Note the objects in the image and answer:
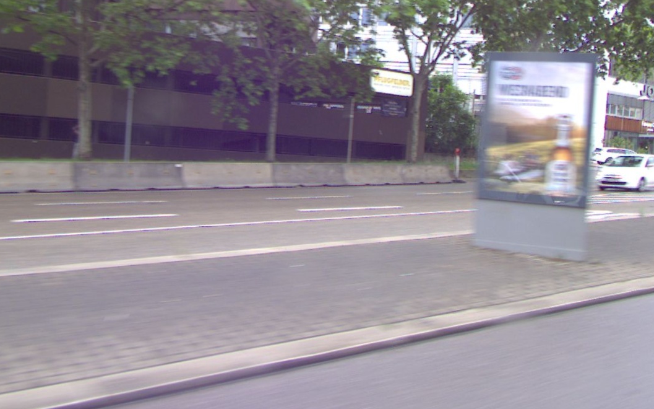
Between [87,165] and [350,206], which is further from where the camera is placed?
[87,165]

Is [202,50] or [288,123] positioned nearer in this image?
[202,50]

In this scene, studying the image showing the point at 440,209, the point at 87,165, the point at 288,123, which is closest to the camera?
the point at 440,209

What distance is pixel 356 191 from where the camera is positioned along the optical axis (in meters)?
18.2

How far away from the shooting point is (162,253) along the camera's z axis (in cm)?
648

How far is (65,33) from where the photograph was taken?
68.3 feet

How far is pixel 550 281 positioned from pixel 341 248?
2.28 metres

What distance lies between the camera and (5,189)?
14.7 metres

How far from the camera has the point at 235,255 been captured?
6.59 m

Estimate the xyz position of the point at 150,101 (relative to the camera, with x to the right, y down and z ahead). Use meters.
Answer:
(-8.29, -4.62, 27.61)

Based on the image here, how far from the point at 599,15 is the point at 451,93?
38.2 feet

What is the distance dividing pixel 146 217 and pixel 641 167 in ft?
73.9

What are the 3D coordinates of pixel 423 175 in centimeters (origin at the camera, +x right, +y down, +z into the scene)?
(412, -125, 2720)

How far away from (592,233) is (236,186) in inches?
426

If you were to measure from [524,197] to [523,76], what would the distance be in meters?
1.57

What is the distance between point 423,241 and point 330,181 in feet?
46.6

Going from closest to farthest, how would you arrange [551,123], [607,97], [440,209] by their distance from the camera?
[551,123] < [440,209] < [607,97]

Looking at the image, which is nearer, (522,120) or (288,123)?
(522,120)

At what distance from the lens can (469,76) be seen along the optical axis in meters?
59.0

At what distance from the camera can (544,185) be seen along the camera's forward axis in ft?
28.1

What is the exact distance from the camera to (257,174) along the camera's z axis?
2078 cm

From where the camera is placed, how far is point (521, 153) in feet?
28.2

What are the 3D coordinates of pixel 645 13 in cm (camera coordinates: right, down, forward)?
(1587, -928, 3224)
